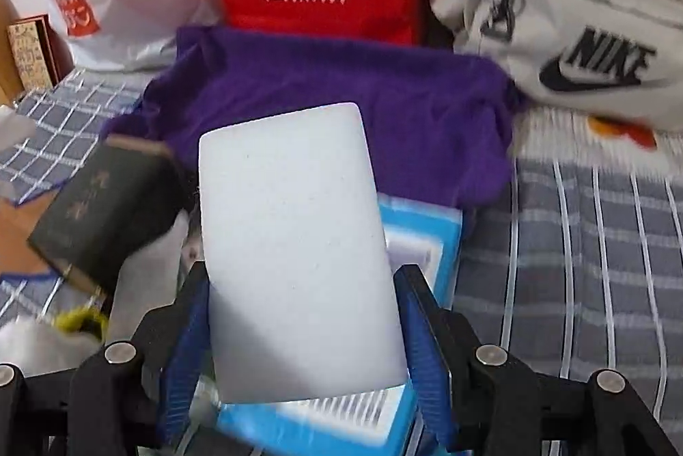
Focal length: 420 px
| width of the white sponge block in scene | 5 centimeters. |
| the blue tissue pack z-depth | 16 centimeters. |
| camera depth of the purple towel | 37 centimeters. |
